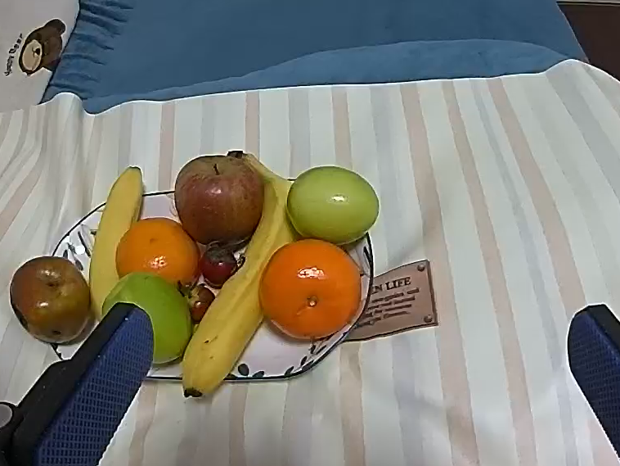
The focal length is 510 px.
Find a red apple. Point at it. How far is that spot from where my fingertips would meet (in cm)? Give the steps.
Where the fingertips would meet: at (361, 301), depth ≈ 12.9 cm
Red apple: at (219, 192), depth ≈ 32.1 cm
Forward = object depth - fingertip depth = 32.1 - 12.9 = 19.2 cm
Right of the fingertips ≈ -9.1 cm
Down from the fingertips ≈ -1.7 cm
Total distance = sqrt(forward^2 + right^2 + down^2) = sqrt(19.2^2 + (-9.1)^2 + (-1.7)^2) = 21.3 cm
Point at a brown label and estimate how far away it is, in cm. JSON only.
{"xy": [401, 303], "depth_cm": 30.8}
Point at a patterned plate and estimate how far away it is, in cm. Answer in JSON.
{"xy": [273, 355], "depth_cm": 30.3}
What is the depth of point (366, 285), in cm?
31.1
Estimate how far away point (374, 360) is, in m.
0.288
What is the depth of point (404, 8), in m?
1.032
